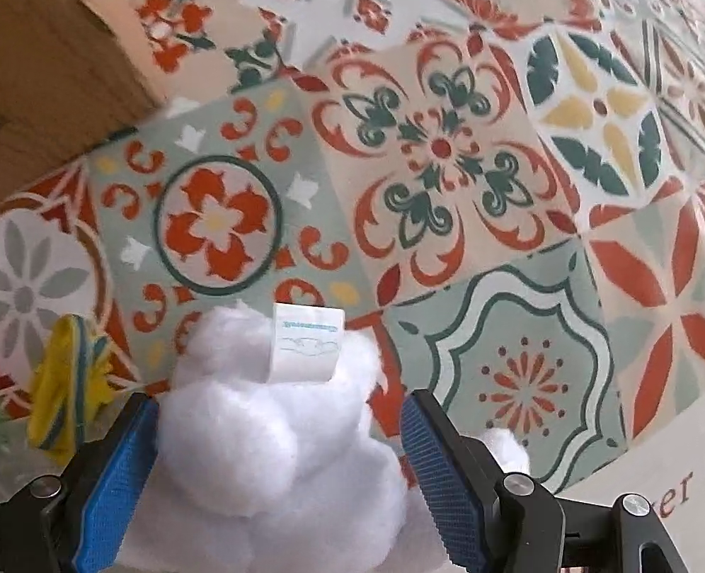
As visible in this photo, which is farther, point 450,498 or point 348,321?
point 348,321

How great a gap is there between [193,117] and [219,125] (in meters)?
0.012

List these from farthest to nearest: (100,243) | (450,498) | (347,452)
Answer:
(100,243), (347,452), (450,498)

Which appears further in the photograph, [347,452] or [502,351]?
[502,351]

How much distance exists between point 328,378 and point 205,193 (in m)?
0.090

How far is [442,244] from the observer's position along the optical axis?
159mm

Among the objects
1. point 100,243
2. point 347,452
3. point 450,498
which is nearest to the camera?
point 450,498

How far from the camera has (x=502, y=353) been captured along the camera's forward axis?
0.158 m

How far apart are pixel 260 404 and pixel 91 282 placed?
0.337ft

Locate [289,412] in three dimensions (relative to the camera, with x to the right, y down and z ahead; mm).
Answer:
(-14, 29, 96)

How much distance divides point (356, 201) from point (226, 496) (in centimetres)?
11.0

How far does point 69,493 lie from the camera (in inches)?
2.56

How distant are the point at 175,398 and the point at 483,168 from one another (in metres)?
0.138

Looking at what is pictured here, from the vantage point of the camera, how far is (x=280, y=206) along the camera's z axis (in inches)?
6.14

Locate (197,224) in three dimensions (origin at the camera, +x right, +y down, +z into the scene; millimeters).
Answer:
(-57, -23, 154)

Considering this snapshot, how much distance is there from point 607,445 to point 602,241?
0.087 m

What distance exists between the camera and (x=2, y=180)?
0.130 metres

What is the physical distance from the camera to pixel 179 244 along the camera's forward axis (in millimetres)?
153

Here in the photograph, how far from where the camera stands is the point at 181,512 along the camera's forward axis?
0.097m

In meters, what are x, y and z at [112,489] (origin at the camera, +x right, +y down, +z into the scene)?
(-0.048, 0.043, 0.073)

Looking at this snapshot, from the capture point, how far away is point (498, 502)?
74mm

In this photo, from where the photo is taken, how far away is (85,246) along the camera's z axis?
14.9 cm

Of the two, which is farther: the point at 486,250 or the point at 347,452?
the point at 486,250
